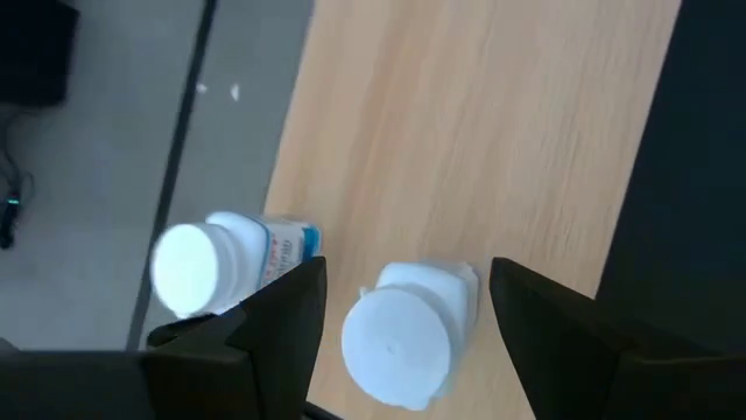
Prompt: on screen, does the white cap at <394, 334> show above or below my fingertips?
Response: below

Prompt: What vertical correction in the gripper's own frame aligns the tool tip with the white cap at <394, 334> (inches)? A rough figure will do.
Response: 1 inch down

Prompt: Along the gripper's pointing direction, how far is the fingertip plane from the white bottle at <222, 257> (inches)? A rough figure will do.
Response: 2 inches

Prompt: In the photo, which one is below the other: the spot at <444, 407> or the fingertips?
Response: the spot at <444, 407>

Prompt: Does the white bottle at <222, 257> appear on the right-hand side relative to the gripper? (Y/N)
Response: N

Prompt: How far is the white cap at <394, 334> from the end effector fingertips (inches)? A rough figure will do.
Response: 1 inch

